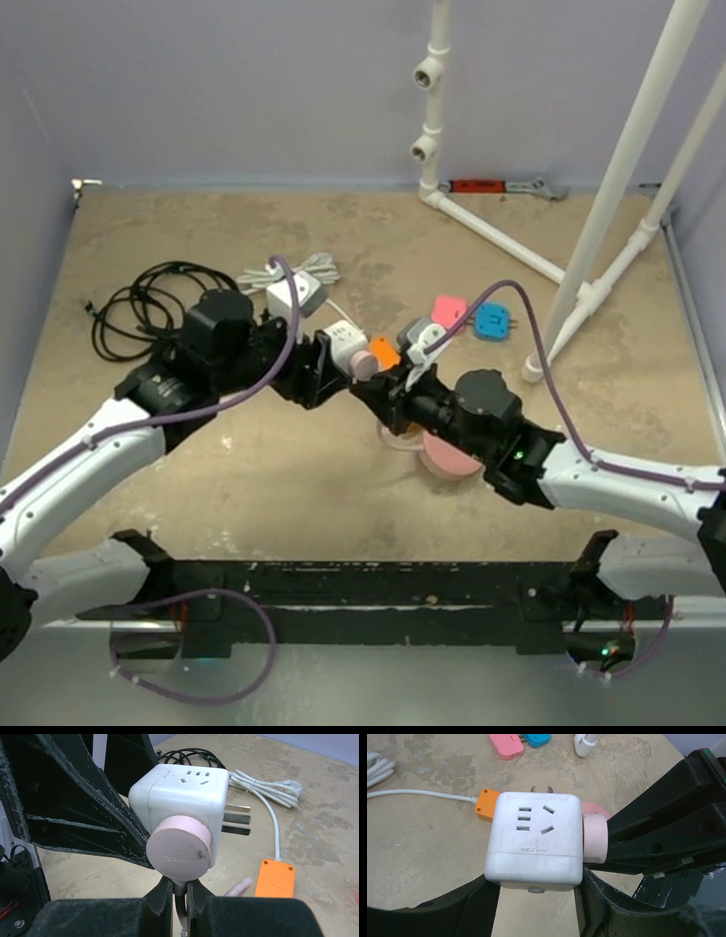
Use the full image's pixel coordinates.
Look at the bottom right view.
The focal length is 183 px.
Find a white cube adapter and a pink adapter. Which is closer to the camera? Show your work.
White cube adapter: pixel (534, 839), depth ~ 10.4 cm
Pink adapter: pixel (507, 744), depth ~ 36.7 cm
Comparison: 10.4 < 36.7
Closer to the camera: white cube adapter
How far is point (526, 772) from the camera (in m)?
0.382
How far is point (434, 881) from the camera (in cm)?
28.8
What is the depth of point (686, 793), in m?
0.110
